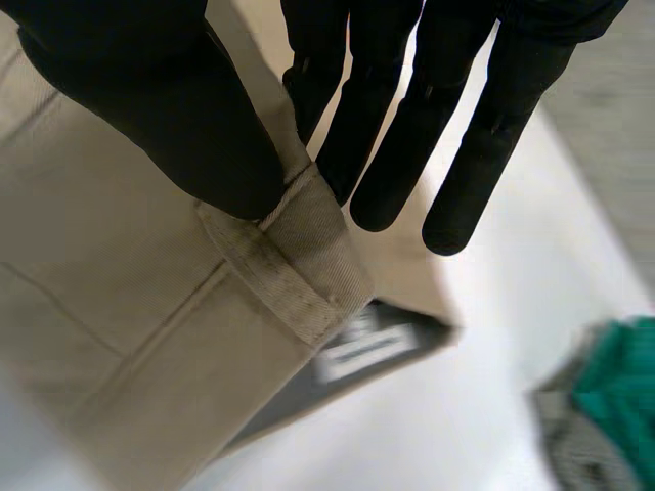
Query: Tell me the distance between the camera and pixel (630, 297). In cm, please. Round it. Reply in plain English.
Result: Its depth is about 54 cm.
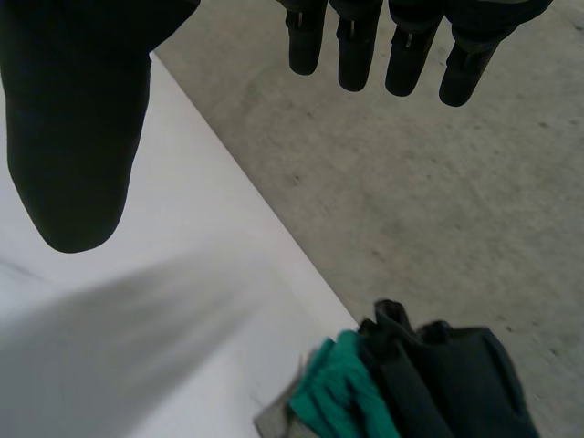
Query: Tell me the distance between the camera and pixel (257, 142). In cm, please. Round it. Reply in plain English.
Result: Its depth is about 70 cm.
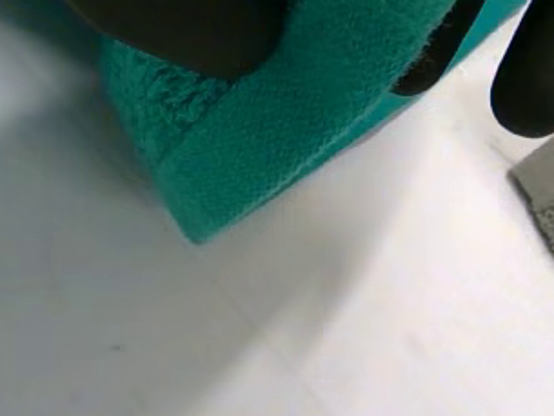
Query: Tell me the distance between the camera and pixel (213, 287). In cm, please. Round it. Reply in plain English.
Result: Its depth is about 19 cm.
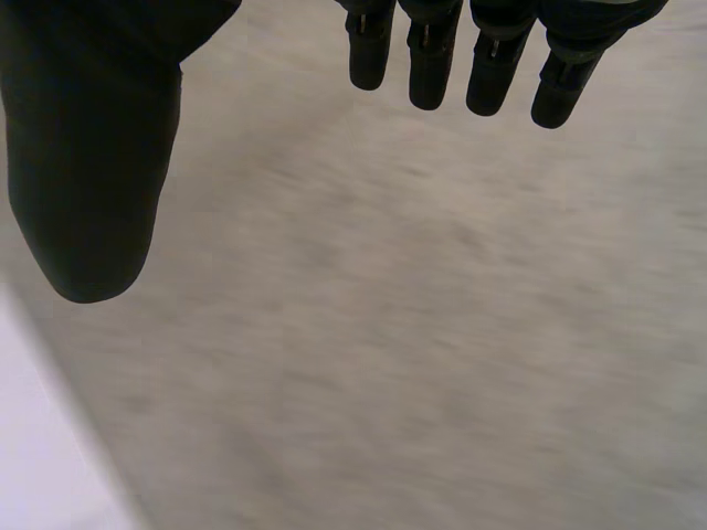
Query: Tell me the distance between the camera and pixel (217, 271). In cm, please. Round it. Reply in plain English.
Result: Its depth is about 61 cm.
